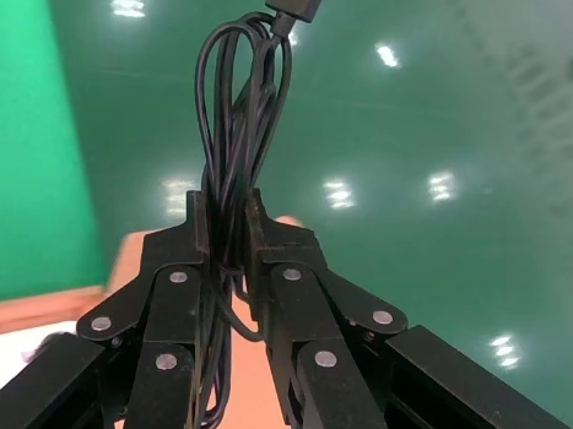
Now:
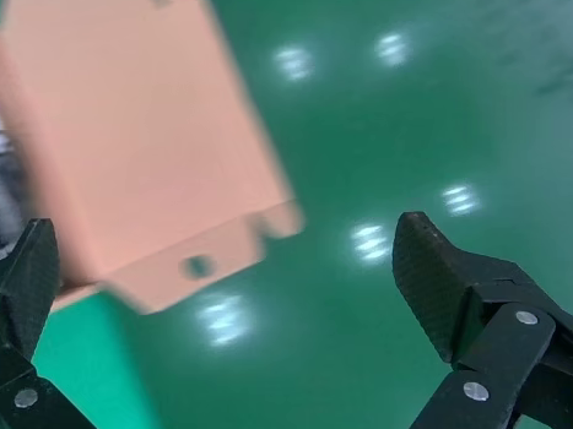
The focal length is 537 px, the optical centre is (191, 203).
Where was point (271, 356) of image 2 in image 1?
out of view
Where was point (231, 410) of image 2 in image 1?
out of view
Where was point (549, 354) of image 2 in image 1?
on the gripper
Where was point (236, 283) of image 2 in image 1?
out of view
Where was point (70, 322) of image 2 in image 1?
out of view
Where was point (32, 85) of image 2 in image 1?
hidden
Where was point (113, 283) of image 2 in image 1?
out of view
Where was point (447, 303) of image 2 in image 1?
on the gripper
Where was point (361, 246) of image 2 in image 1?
out of view
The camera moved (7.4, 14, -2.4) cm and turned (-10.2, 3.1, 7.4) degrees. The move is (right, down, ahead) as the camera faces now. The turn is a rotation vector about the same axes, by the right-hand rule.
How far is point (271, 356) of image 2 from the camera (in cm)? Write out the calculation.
Match in image 1: out of view, so can't triangulate
Estimated depth ≈ 57.4 cm
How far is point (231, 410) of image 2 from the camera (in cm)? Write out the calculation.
Match in image 1: out of view, so can't triangulate
Estimated depth ≈ 52.8 cm
